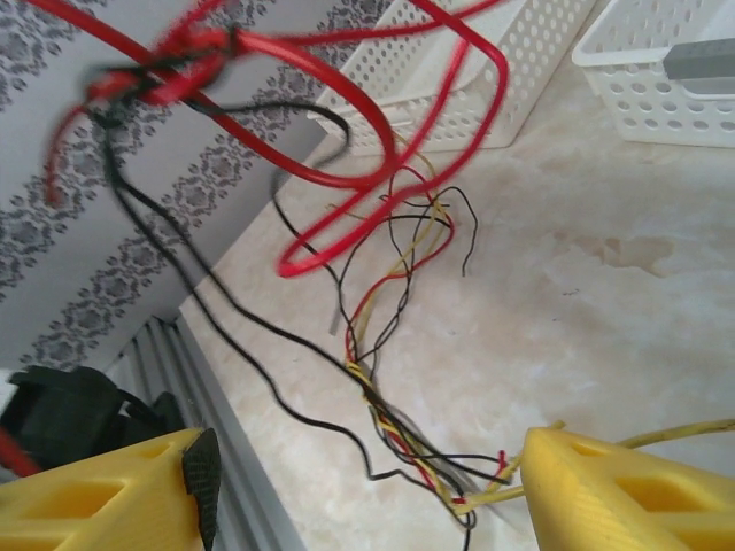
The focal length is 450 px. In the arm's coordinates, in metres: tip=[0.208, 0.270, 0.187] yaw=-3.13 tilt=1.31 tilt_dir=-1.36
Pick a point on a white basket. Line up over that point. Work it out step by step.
White basket: pixel (662, 28)
Spot straight below the gripper: below the picture
Gap right in the picture ≈ 0.169 m
Gap up in the picture ≈ 0.314 m
Picture right, in the arm's axes = (cos(yaw), sin(yaw)) = (cos(-3.13), sin(-3.13)) = (-1.000, -0.012)
Picture up, in the arm's axes = (-sin(yaw), cos(yaw)) = (0.012, -1.000)
Move = gap right * picture right + gap up * picture up = 0.169 * (-1.000, -0.012) + 0.314 * (0.012, -1.000) = (-0.165, -0.316) m
New position = tip + move = (0.208, 0.270) + (-0.165, -0.316) = (0.043, -0.046) m
Distance to move = sqrt((-0.165)^2 + (-0.316)^2) = 0.356 m
Already lined up (within 0.02 m)? 0.356 >= 0.02, so no
